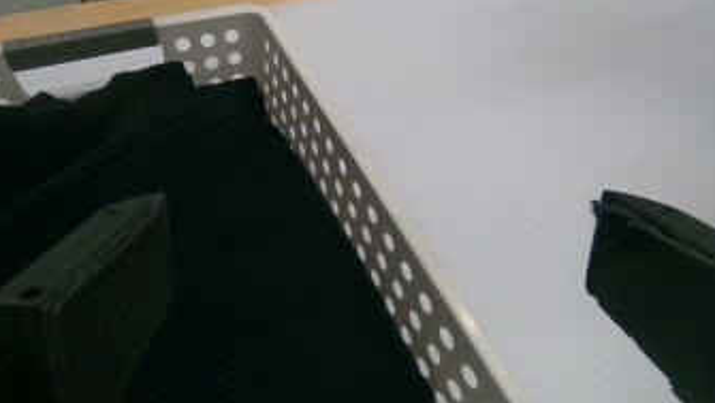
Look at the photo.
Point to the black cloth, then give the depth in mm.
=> (227,267), 219 millimetres
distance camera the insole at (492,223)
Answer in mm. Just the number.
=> insole not visible
